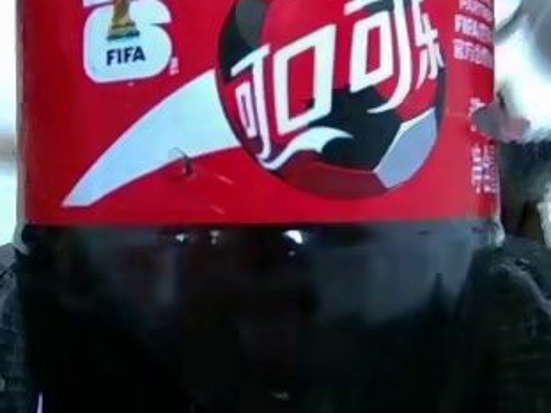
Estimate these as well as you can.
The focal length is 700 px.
The distance separating the surface at (535, 264) and the surface at (486, 342) is roughly 0.4in.
The surface at (186, 392) appears at a camera distance of 2.8in.
Measured in 3D, the distance from the surface at (326, 344) to the surface at (186, 392) is 0.6in.
The photo places the surface at (535, 264) at a depth of 3.4in.
